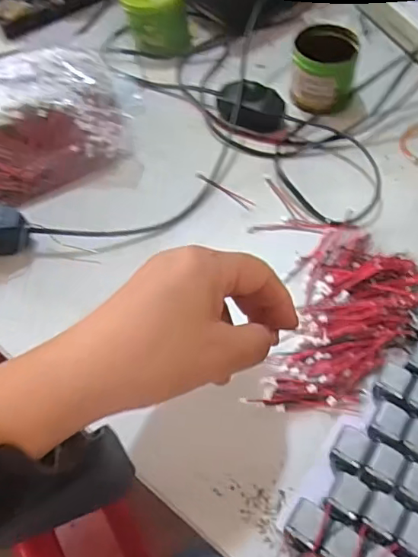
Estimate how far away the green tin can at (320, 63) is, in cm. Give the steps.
Endpoints: (324, 23), (324, 114)
True size: about 7.7 cm
Apparent size = 114 - 23 = 91 px
Focal length: about 510 px
Distance = focal length * true size / apparent size = 510 * 7.7 / 91 = 43.2 cm
